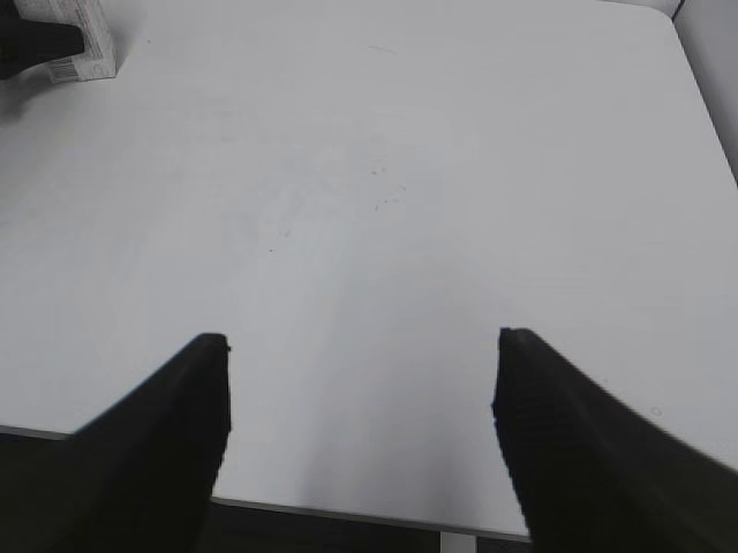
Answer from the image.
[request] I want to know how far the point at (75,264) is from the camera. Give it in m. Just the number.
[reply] 0.397
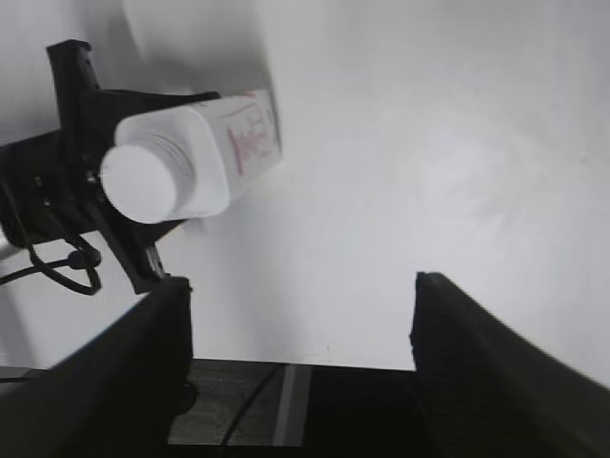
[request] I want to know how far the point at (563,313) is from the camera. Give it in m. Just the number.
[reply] 0.304
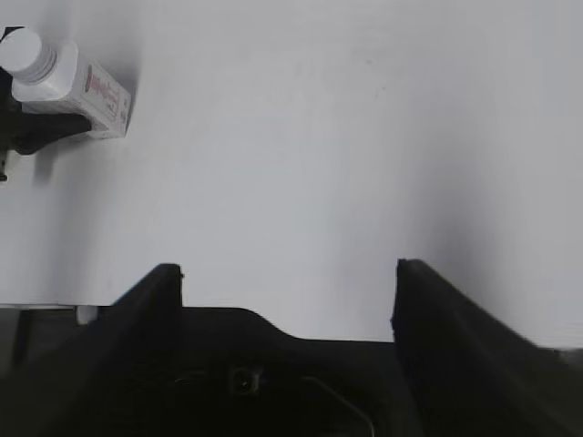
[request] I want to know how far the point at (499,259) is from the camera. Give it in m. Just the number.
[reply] 0.354
